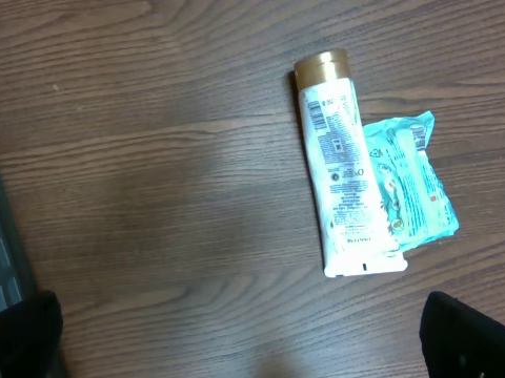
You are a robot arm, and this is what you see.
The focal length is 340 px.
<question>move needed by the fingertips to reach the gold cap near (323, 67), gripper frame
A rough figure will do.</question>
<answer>Right: 0.08 m, then up: 0.04 m, then forward: 0.24 m.</answer>
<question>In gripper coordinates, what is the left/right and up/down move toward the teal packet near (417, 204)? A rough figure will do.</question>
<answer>Right: 0.17 m, then down: 0.08 m.</answer>
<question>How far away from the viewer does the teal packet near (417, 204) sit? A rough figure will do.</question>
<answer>0.32 m.</answer>
